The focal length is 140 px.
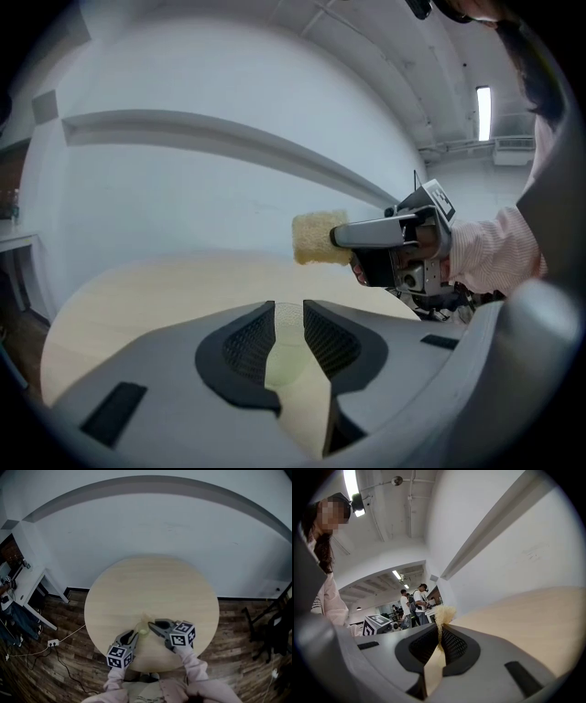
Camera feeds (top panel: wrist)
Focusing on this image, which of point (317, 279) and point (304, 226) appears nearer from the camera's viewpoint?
point (304, 226)

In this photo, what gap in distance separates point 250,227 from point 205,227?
0.831ft

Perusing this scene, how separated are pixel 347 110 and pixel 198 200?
1404 millimetres

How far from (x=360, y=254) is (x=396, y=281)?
0.07 meters

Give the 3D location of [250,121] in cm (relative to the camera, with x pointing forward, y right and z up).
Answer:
(61.0, -22.9, 60.0)

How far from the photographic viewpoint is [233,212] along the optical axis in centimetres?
74.6

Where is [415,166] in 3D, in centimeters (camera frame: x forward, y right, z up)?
(184.9, 218.7, 118.6)

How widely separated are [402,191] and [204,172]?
2.18 m

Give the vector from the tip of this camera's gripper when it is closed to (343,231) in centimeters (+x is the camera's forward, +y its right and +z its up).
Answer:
(3.3, 4.7, 5.5)

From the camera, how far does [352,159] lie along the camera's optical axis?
1.01m

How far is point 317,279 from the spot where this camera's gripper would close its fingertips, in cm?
44.9

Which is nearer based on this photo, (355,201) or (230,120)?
(230,120)

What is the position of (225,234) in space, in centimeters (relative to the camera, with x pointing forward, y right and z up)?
(73.1, -38.3, -0.9)

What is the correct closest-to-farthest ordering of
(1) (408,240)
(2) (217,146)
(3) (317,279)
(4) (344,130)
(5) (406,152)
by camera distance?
(1) (408,240) → (3) (317,279) → (2) (217,146) → (4) (344,130) → (5) (406,152)

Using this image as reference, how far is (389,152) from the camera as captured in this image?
133.3 centimetres

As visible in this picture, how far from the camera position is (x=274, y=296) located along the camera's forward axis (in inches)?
14.21

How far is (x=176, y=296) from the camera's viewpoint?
0.835 feet

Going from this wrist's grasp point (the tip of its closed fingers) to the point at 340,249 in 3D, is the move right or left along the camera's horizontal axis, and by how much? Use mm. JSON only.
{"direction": "right", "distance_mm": 47}

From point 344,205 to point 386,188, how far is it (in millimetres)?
625

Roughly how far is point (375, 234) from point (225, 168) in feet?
2.71

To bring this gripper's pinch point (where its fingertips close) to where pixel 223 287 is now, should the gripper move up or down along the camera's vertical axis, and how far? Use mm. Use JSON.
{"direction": "down", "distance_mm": 104}

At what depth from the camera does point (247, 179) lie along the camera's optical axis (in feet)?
2.52

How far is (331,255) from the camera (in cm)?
15.8

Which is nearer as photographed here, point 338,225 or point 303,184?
point 338,225

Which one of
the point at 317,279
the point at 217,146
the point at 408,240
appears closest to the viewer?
the point at 408,240

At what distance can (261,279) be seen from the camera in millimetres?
452

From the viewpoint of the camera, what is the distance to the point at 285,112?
69.7 centimetres
